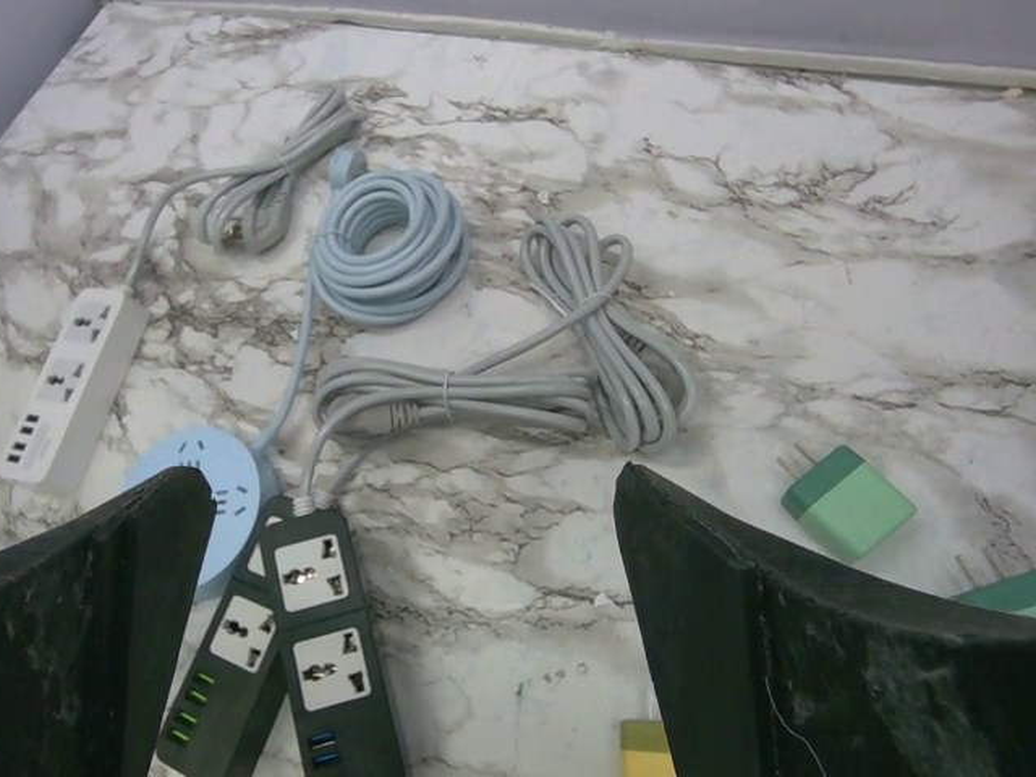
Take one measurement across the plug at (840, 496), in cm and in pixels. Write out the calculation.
Real size ≈ 4.5 cm
Opposite edges: (808, 532), (870, 464)
Apparent size = √((870 - 808)² + (532 - 464)²) = 92 px
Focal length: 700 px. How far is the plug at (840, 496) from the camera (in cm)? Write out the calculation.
Distance from the camera = focal length · real size / apparent size = 700 · 4.5 / 92 = 34.2 cm
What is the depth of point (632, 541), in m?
0.135
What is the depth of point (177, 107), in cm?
66.7
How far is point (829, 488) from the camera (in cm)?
34.8
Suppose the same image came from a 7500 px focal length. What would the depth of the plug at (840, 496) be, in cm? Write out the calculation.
Distance from the camera = focal length · real size / apparent size = 7500 · 4.5 / 92 = 366.8 cm
